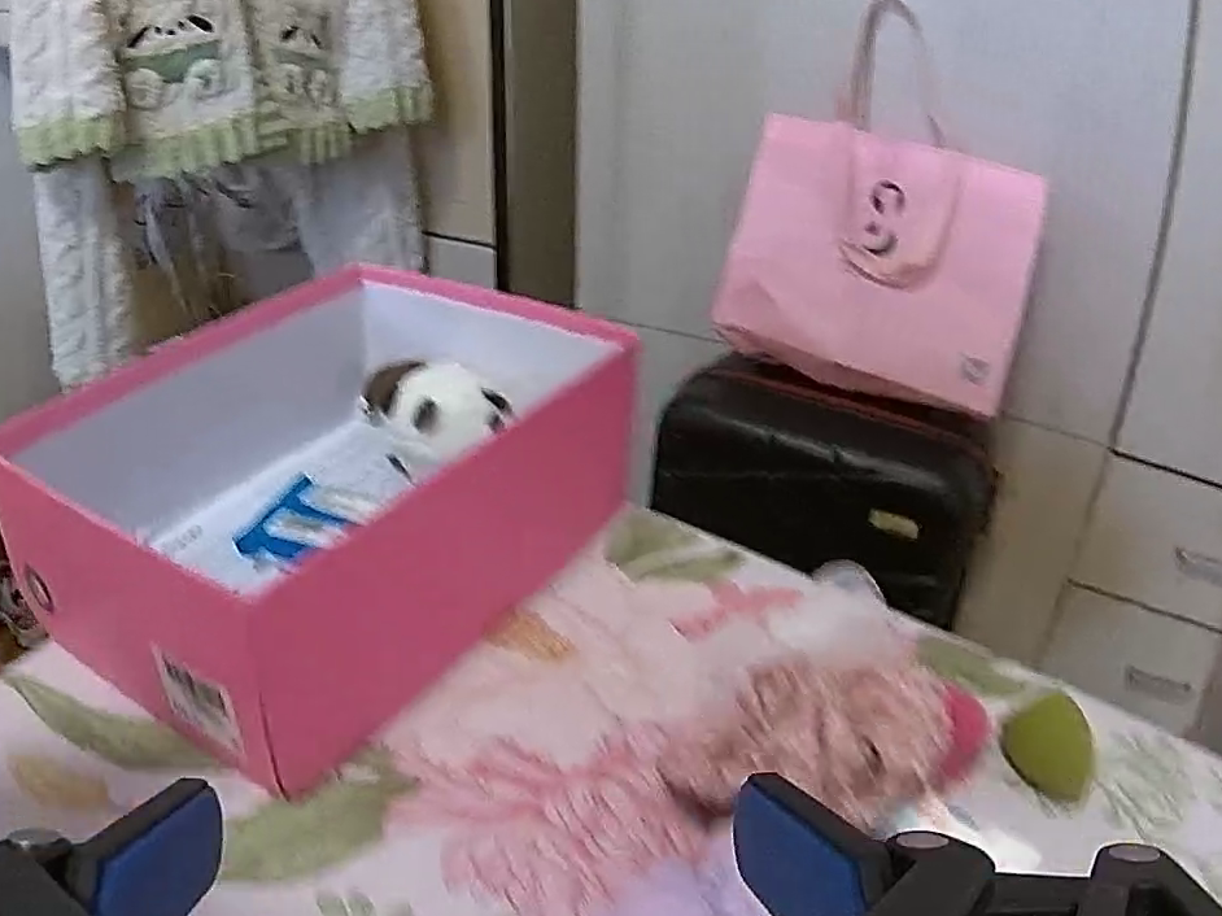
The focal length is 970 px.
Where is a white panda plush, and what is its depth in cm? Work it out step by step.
Location: (435, 413)
Edge pixels: (388, 431), (481, 379)
Span in the image = √((481 - 388)² + (431 - 379)²) = 107 px
Physical span ≈ 4.9 cm
Distance from the camera = focal length · physical span / span in the image = 970 · 4.9 / 107 = 44.4 cm
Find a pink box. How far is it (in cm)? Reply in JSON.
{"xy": [283, 676], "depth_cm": 28.8}
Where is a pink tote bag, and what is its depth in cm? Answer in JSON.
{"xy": [882, 261], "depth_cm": 71.6}
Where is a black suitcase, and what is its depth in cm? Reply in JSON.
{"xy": [802, 471], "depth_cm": 75.6}
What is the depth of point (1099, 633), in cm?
85.7
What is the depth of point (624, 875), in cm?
29.4
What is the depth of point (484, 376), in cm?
47.3
